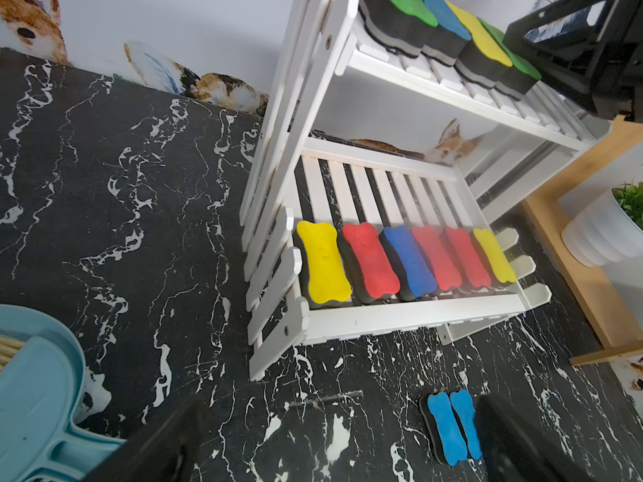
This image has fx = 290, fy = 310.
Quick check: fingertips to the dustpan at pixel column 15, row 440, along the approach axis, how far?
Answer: about 0.063 m
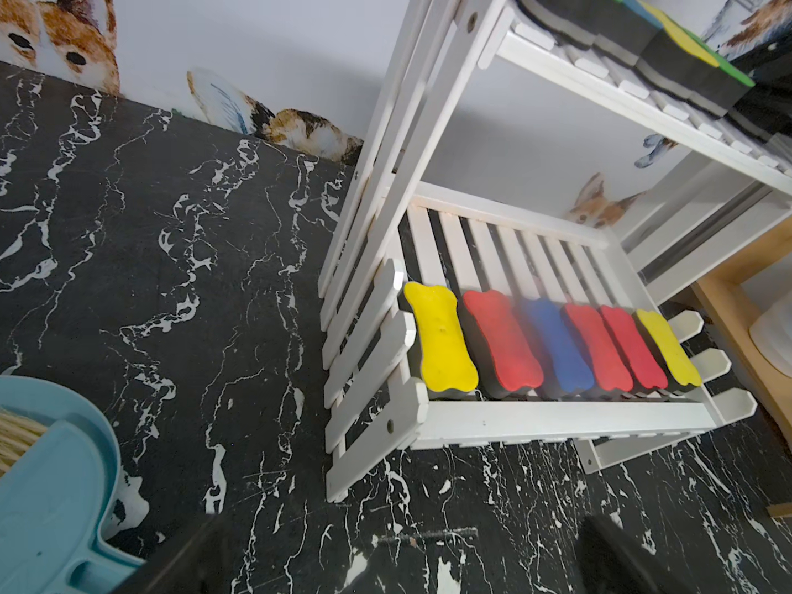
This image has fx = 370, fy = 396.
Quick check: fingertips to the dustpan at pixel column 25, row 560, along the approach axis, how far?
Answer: about 0.061 m
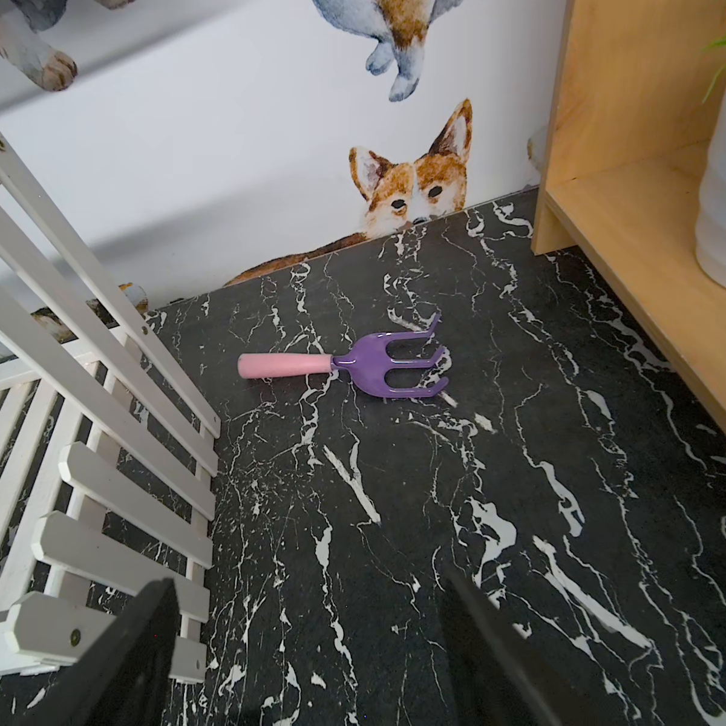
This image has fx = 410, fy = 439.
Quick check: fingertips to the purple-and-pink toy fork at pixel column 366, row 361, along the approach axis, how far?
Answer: about 0.296 m
